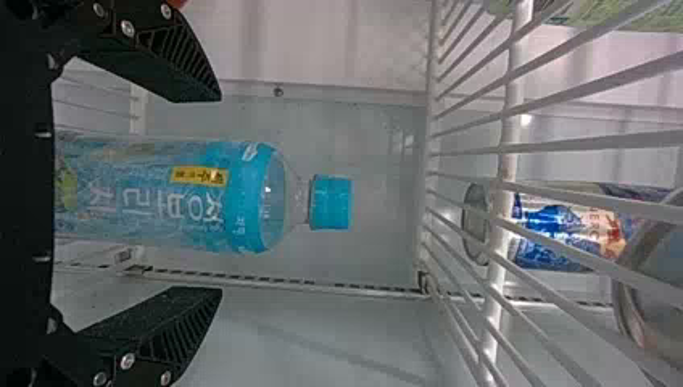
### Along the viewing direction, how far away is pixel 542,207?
18.4 centimeters

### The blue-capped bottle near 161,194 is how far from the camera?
17.4 centimeters

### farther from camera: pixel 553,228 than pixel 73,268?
no

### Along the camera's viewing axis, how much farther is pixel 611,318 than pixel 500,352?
7.4 centimeters

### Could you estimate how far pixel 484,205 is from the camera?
19.7 centimeters

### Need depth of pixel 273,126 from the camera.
34.3 centimeters

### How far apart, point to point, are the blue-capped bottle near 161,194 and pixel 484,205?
17.1 centimeters

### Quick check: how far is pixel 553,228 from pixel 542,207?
1.2 centimeters

